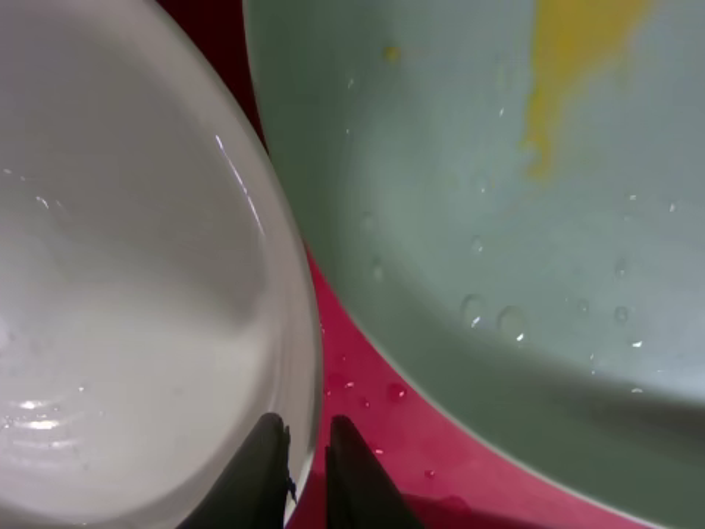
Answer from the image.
Distance of the spot at 451,40 from the lens? Tell me briefly.
Answer:
I'd estimate 9 cm.
What depth does the camera see the spot at 633,466 at? Tell me briefly.
Answer:
The depth is 10 cm.
the spot at 478,444 vs the spot at 551,284, which is further away
Tell me briefly.
Answer:
It would be the spot at 478,444.
How far back from the lens is the spot at 494,165? Tell me briefly.
Answer:
About 10 cm from the camera.
From this vantage point, how far off is the spot at 652,278? Tell me briefly.
Answer:
About 10 cm from the camera.
Give me the depth of the spot at 497,175. Tell me briefly.
Answer:
The camera is 10 cm from the spot at 497,175.
